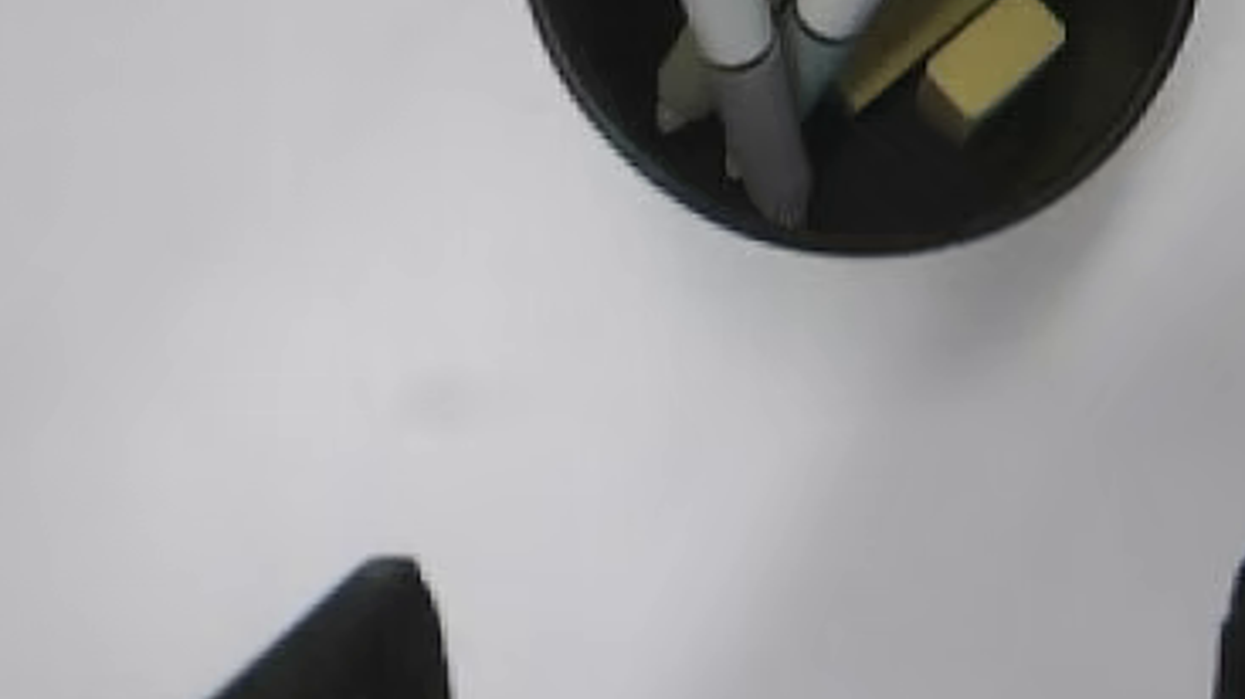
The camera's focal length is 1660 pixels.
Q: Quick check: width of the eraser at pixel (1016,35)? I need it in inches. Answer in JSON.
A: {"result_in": 0.5}
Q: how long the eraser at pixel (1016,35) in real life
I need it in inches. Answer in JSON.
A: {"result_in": 1.1}
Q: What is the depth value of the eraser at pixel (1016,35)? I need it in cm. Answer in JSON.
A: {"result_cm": 25.9}
